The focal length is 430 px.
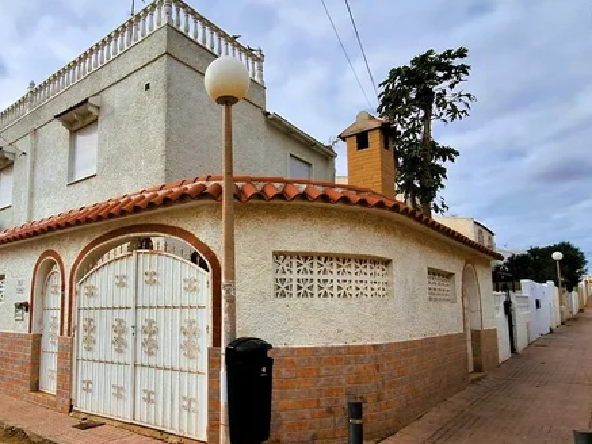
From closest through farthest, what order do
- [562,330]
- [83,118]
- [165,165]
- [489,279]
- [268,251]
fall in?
[268,251], [165,165], [83,118], [489,279], [562,330]

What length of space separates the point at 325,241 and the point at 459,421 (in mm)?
3556

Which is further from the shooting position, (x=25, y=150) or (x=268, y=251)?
(x=25, y=150)

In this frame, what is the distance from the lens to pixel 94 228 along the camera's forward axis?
20.3 ft

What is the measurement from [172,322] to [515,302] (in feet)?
46.4

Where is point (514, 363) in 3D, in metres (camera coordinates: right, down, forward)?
(5.84, 3.98, 13.01)

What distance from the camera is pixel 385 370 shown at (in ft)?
18.8

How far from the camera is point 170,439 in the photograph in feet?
16.4

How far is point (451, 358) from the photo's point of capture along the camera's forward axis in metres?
8.29

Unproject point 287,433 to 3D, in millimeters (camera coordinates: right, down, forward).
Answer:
(-117, 2432, 4847)

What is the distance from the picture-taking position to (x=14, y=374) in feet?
22.9

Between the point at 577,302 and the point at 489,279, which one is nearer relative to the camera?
the point at 489,279

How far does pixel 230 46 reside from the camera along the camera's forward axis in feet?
36.6

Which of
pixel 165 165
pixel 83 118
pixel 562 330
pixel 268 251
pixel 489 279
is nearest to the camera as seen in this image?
pixel 268 251

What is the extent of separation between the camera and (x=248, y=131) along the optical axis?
1120cm

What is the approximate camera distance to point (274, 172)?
1206 cm

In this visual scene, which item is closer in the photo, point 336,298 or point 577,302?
point 336,298

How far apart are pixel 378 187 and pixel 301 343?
415 centimetres

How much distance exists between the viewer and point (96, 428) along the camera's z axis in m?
5.37

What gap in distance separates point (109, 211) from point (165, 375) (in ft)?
7.65

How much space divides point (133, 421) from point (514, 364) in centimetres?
1088

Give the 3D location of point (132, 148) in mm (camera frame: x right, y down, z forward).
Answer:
(-3591, -1598, 9092)

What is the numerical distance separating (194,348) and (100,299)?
1917 millimetres
